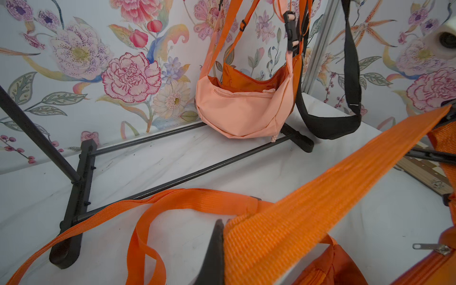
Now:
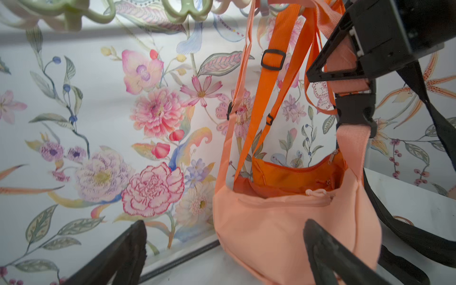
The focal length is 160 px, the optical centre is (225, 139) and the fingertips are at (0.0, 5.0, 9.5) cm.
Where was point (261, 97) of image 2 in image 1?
[235, 2]
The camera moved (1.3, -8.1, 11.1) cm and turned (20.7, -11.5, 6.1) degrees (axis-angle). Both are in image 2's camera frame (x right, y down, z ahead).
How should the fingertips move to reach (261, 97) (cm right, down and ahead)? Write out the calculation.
In image 1: (235, 2)
Lens distortion: small, but non-square pixels can throw off triangulation
Depth ≈ 30.7 cm
Right of the camera ≈ 6.8 cm
Down from the camera ≈ -7.4 cm
Offset = (right, down, depth) − fingertips = (6.8, -7.4, 30.7) − (0.0, 5.0, 9.5) = (6.8, -12.4, 21.2) cm
Is that point where the fingertips would close? no
